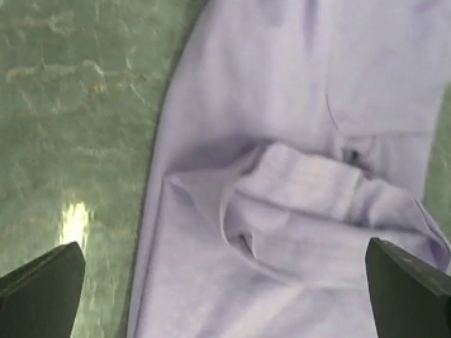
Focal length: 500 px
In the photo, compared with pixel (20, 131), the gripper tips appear lower.
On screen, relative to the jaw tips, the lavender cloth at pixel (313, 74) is higher.
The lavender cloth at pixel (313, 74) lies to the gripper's right.
